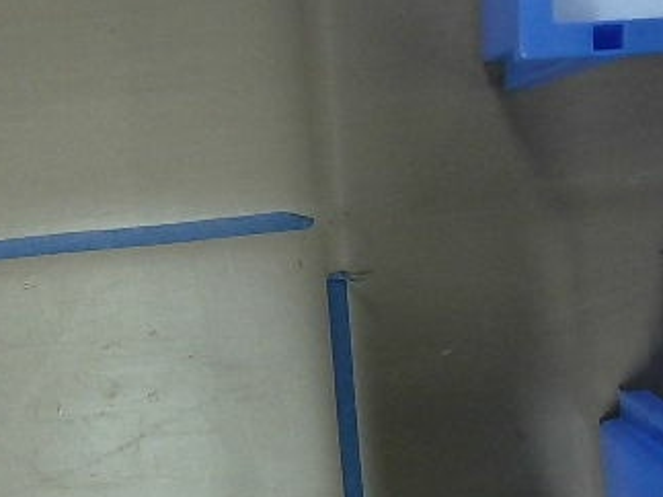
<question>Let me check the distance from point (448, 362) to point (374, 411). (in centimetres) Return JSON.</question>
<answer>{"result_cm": 4.6}</answer>
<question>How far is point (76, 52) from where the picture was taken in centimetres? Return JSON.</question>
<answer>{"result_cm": 47.3}</answer>
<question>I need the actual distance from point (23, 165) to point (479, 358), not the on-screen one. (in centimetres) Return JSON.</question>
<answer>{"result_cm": 25.2}</answer>
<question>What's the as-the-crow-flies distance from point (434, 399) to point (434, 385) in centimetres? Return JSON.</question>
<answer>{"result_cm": 0.8}</answer>
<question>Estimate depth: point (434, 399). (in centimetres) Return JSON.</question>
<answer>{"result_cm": 49.1}</answer>
